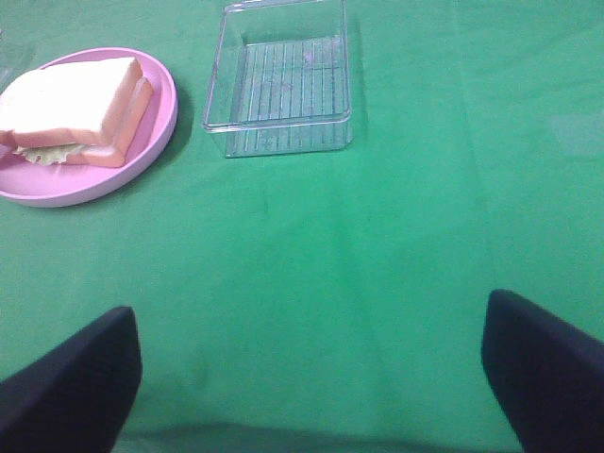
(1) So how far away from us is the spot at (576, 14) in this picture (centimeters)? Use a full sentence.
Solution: Judging by eye, the spot at (576, 14) is 50.1 cm from the camera.
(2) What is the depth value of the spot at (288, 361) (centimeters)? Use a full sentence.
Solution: The range from the camera to the spot at (288, 361) is 33.0 cm.
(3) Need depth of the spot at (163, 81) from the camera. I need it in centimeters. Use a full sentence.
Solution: The z-distance from the camera to the spot at (163, 81) is 48.7 cm.
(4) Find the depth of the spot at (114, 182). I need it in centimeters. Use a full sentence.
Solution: The depth of the spot at (114, 182) is 42.2 cm.
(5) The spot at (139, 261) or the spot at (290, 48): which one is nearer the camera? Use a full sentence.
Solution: For the spot at (139, 261) versus the spot at (290, 48), closer to the camera is the spot at (139, 261).
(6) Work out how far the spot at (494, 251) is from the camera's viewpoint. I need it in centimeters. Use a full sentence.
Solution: Measured from the camera, the spot at (494, 251) is 35.7 cm away.
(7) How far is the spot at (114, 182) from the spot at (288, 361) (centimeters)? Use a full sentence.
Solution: The 3D distance between the spot at (114, 182) and the spot at (288, 361) comes to 22.4 cm.
